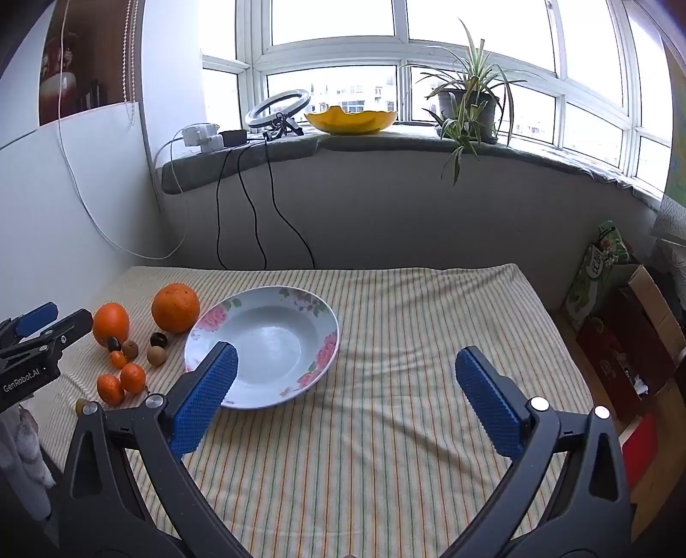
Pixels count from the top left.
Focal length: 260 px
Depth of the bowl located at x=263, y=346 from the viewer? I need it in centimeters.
29.4 centimeters.

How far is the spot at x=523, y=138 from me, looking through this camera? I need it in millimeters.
1068 millimeters.

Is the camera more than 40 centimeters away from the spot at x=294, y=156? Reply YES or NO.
YES.

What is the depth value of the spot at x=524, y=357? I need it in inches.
9.5 inches.

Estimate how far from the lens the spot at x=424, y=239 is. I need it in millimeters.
555 millimeters.

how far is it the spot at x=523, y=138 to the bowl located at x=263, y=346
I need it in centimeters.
156.6 centimeters.

